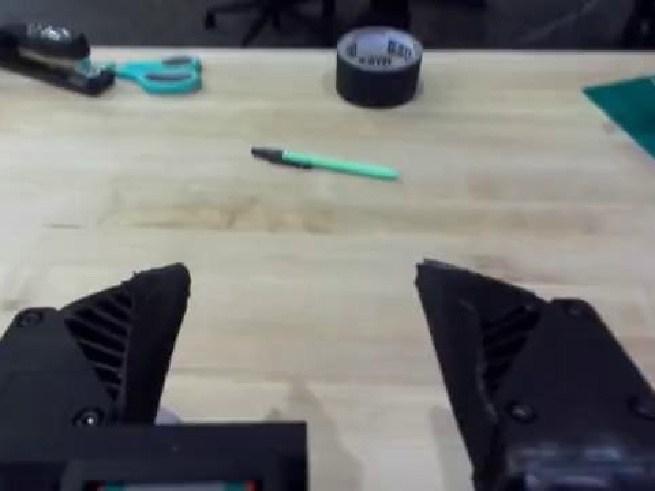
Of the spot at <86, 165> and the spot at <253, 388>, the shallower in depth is the spot at <253, 388>.
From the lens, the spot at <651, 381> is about 354 mm away.
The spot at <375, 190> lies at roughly 469 mm from the camera.
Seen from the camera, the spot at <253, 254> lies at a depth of 416 mm.
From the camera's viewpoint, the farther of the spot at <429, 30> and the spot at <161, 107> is the spot at <429, 30>.
